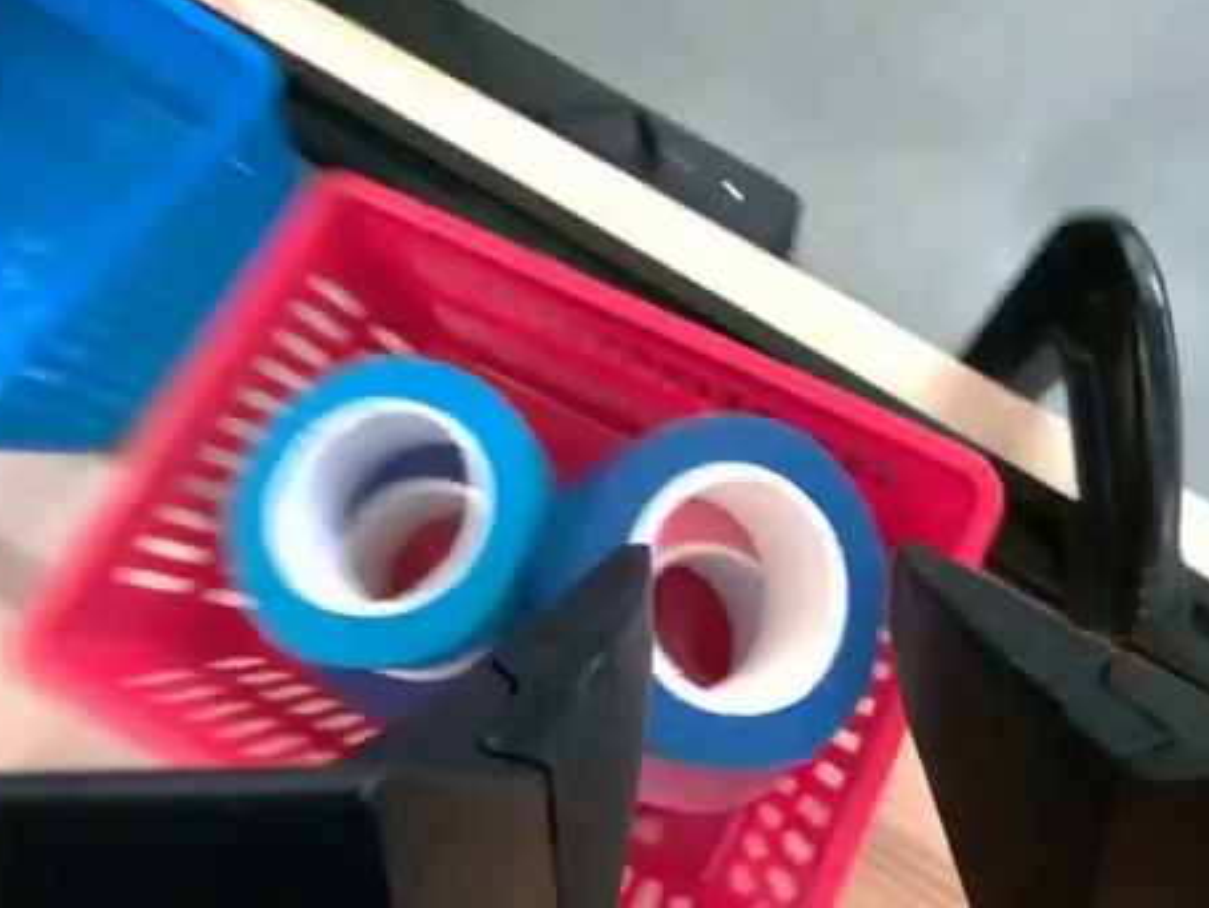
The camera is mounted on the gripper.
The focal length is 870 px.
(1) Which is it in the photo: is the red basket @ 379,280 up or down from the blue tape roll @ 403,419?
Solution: up
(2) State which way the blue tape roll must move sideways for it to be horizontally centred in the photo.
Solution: right
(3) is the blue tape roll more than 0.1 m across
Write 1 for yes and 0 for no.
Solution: 0
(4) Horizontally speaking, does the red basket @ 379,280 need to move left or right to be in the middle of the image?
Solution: right
